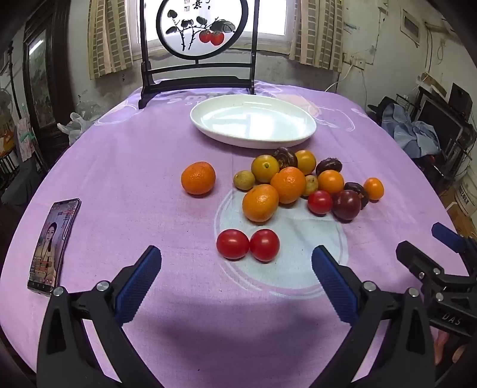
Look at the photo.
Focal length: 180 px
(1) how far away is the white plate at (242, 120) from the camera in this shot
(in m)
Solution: approx. 0.370 m
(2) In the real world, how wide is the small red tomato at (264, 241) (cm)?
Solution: approx. 2.8 cm
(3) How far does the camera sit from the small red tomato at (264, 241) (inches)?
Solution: approx. 6.4 in
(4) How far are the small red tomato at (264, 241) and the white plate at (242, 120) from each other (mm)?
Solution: approx. 292 mm
